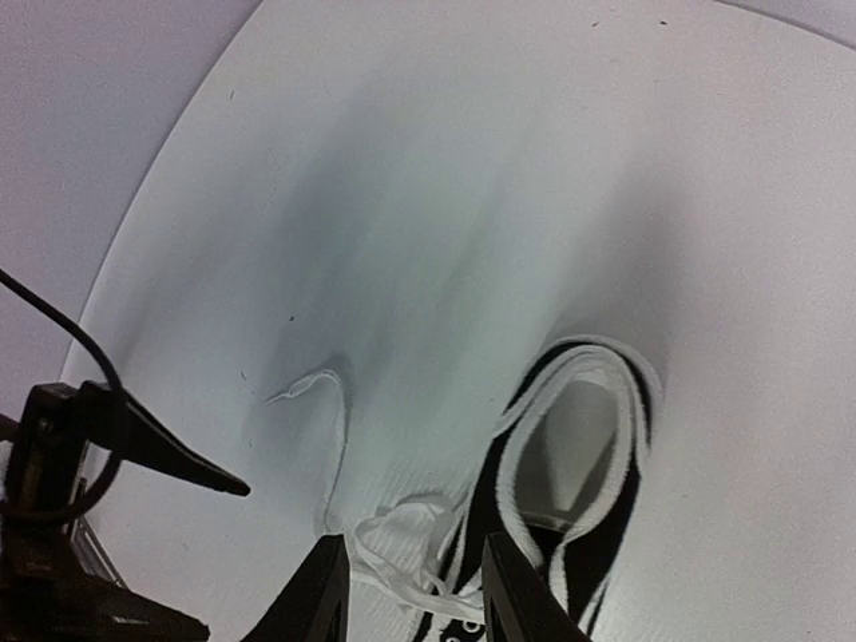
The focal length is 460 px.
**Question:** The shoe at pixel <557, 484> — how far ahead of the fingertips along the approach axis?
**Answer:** 9 cm along the approach axis.

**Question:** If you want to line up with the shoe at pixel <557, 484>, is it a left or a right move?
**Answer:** Right, I think.

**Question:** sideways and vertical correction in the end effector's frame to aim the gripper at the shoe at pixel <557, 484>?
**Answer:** Go 7 cm to the right and 7 cm down.

